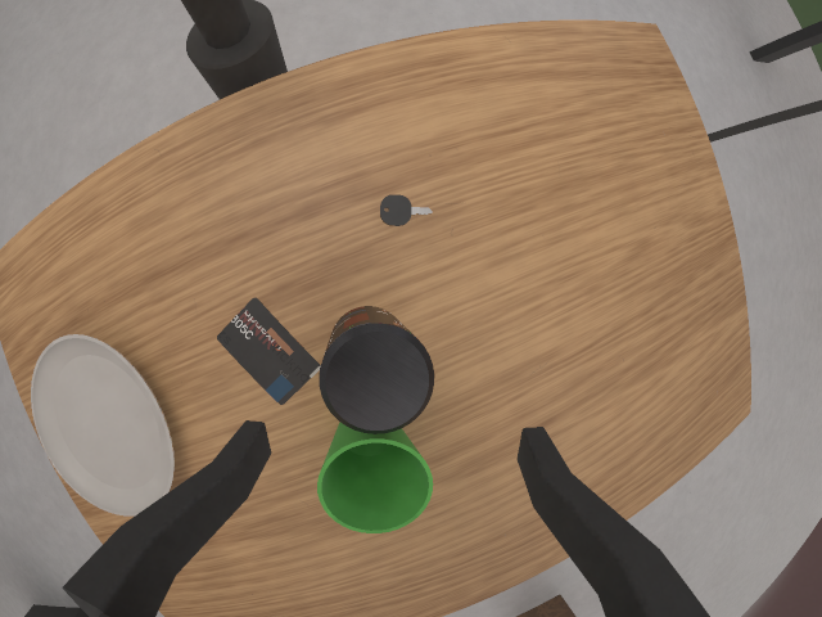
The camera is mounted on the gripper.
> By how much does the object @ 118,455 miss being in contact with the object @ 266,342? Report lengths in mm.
81 mm
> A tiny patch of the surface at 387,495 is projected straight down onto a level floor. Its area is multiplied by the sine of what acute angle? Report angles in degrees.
7 deg
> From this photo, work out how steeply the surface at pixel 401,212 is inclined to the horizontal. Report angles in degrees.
0 deg
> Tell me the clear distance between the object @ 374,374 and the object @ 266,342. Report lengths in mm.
14 mm
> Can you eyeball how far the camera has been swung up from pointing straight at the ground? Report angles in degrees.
10 deg
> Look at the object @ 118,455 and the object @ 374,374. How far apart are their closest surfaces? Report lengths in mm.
168 mm
